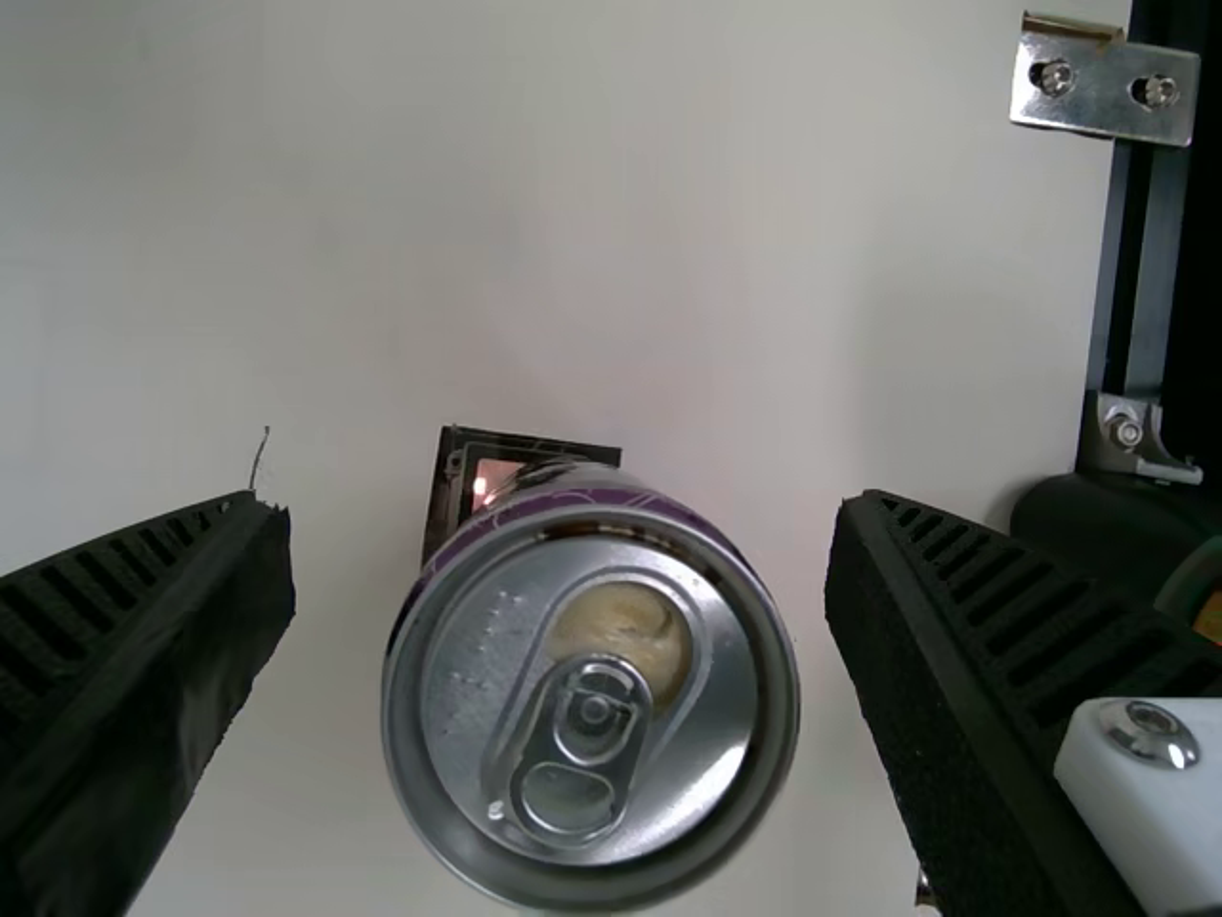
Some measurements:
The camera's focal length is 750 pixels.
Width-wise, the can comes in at six centimetres.
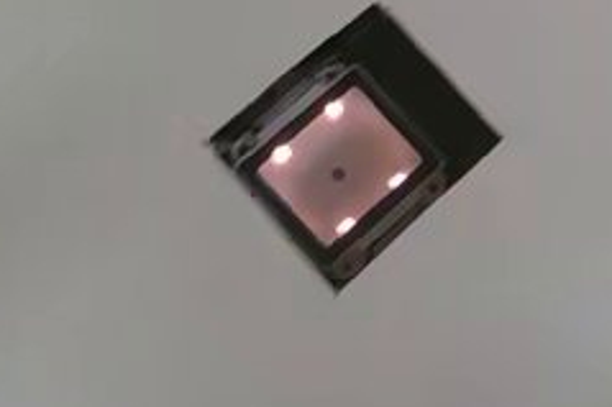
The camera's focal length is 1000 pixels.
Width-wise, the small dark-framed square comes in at seven centimetres.
